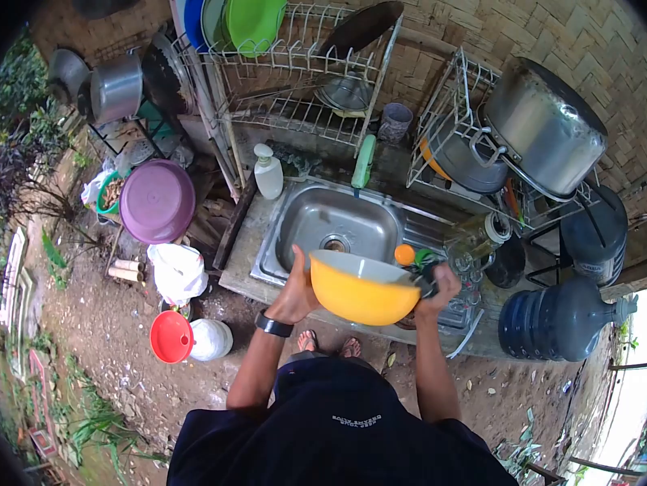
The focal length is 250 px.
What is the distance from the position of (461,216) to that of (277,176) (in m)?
0.679

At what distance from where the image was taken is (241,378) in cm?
36.0

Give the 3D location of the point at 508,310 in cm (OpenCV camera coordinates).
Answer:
(65.5, 23.7, 68.2)

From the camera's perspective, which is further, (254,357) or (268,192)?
(268,192)

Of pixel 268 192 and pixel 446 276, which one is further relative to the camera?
pixel 268 192

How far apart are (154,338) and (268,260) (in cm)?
75.9

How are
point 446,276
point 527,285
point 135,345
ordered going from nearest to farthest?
point 446,276, point 527,285, point 135,345

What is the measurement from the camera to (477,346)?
2.248ft

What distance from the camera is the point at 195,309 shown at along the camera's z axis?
1.524 metres

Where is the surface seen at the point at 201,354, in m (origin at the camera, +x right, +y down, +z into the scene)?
(-0.666, 0.595, 1.136)

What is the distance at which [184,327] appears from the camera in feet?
3.385

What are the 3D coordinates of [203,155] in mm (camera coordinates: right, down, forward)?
(-646, -468, 1172)

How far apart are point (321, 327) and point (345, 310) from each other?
1062 mm

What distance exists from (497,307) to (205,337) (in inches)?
55.30

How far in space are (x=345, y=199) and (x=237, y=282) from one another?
500 mm

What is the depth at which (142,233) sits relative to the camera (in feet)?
2.966

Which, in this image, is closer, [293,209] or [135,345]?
[293,209]

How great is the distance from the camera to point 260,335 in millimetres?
383

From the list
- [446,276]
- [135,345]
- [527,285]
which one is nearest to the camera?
[446,276]

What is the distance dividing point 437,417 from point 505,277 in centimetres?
60.2

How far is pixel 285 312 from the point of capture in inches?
15.59

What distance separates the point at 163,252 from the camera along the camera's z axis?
3.573 feet

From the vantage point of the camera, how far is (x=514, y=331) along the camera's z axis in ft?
1.987
